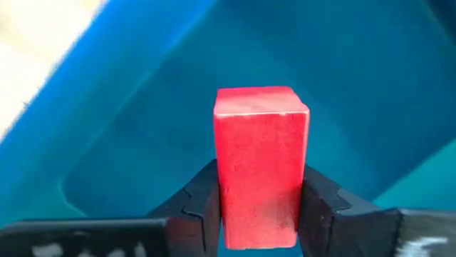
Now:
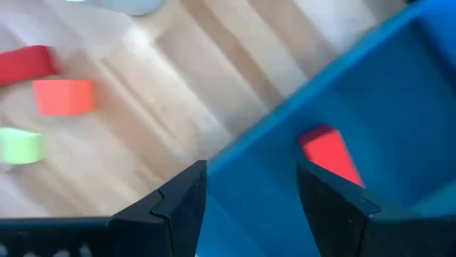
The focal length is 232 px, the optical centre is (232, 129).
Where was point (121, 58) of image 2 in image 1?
out of view
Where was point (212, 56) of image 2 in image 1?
out of view
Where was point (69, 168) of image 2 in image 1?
out of view
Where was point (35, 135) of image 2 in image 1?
out of view
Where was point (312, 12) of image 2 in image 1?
out of view
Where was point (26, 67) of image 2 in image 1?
out of view
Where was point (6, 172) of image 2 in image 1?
out of view
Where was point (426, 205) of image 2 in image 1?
[401, 187]
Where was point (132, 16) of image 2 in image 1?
out of view
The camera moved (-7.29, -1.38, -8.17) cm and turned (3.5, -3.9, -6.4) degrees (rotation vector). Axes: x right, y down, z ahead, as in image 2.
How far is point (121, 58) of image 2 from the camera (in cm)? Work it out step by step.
In image 1: out of view, so can't triangulate
Depth ≈ 21.5 cm
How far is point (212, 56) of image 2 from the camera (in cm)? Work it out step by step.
In image 1: out of view, so can't triangulate
Depth ≈ 21.1 cm
